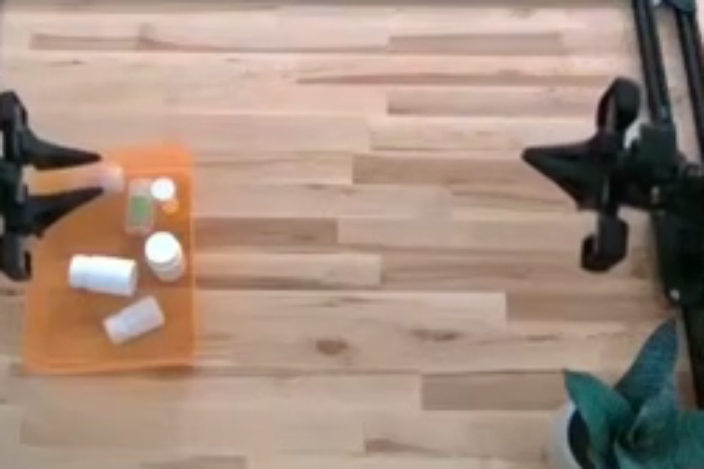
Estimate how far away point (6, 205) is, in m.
0.84
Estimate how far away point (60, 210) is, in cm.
86.0
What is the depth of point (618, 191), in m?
0.84
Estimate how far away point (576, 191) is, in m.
0.87
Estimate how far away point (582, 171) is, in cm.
84.5
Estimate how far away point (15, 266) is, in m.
0.81
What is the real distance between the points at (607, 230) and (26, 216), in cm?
53.3
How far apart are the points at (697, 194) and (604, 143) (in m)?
0.09
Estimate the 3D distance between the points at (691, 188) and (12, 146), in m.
0.65
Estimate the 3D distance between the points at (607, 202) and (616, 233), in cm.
4.7
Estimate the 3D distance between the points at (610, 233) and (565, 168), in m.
0.08
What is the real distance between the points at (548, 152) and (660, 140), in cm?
10.7
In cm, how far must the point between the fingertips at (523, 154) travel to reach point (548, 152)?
2.4
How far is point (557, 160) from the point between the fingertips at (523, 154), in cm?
3.2
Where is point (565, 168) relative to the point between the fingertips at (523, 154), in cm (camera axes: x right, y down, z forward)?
3.5, 1.3, -1.8
